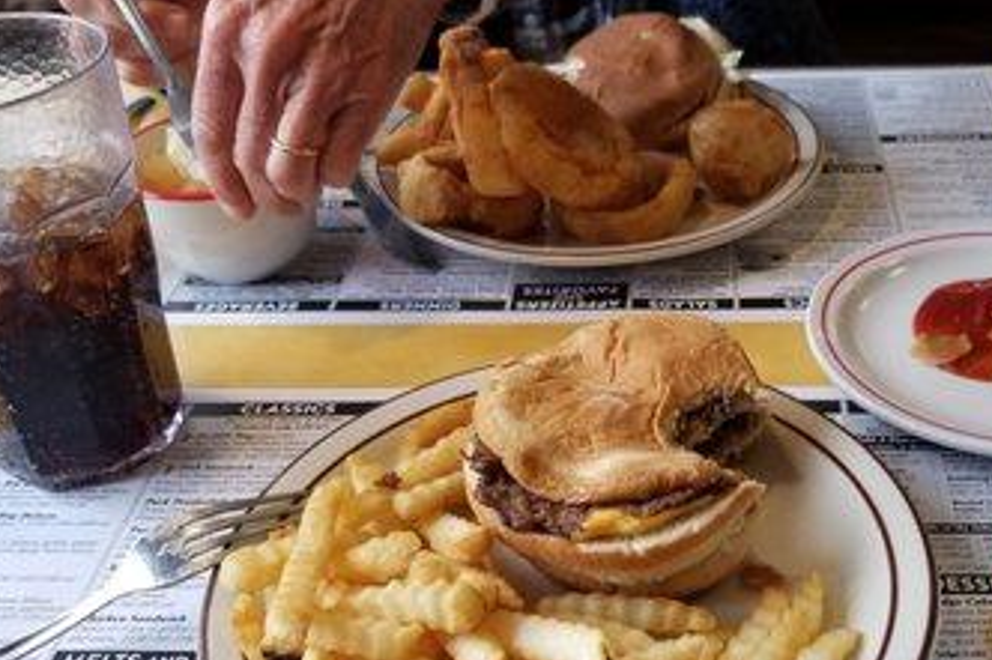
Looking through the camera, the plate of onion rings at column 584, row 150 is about 36.8 inches away.
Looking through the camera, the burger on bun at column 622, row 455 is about 28.3 inches away.
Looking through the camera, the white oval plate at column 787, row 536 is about 30.0 inches away.
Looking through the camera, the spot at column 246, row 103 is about 34.3 inches away.
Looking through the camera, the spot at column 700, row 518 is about 27.6 inches away.
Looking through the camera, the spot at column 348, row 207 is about 39.2 inches away.
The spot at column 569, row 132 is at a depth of 36.8 inches.
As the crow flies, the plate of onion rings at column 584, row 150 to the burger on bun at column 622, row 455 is 10.0 inches.
